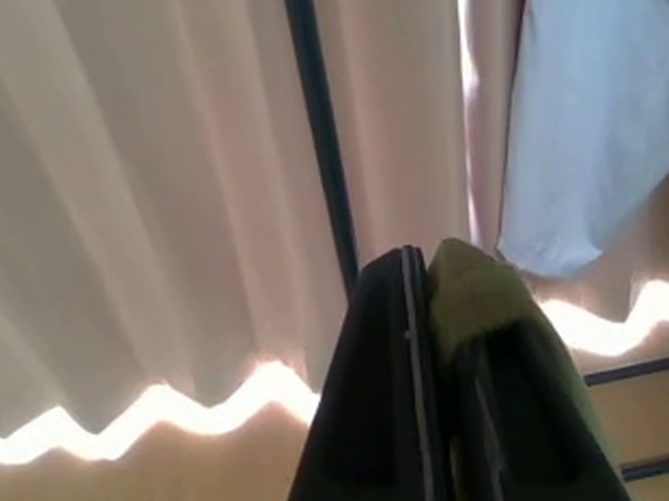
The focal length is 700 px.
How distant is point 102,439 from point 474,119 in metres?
0.75

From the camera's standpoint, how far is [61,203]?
86.4 cm

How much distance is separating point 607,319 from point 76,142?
0.78m

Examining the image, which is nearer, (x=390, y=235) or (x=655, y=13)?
(x=655, y=13)

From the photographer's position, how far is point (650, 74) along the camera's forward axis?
0.70 metres

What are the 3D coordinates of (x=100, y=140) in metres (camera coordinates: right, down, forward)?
(-0.250, -0.117, 0.776)

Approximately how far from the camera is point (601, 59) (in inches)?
28.32

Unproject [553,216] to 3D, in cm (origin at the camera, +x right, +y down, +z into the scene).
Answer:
(26.3, -4.2, 82.8)

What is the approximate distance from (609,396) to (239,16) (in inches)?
28.41

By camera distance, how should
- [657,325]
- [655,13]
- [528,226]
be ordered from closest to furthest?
1. [655,13]
2. [528,226]
3. [657,325]

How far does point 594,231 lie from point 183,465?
68.3 centimetres

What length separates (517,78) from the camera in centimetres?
76.1

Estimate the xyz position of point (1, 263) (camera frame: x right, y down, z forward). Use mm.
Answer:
(-407, 16, 878)

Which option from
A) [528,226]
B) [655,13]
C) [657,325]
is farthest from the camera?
[657,325]

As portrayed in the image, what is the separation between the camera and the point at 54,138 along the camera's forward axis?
2.604ft

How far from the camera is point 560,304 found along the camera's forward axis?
1050 millimetres

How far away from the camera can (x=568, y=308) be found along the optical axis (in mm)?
1046

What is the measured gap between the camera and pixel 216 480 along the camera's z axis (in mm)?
1023

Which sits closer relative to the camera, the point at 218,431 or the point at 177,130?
the point at 177,130

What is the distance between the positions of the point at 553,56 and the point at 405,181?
23.5 centimetres

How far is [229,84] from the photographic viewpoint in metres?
0.78

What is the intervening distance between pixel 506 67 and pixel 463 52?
0.163 ft

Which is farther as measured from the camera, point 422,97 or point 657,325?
point 657,325
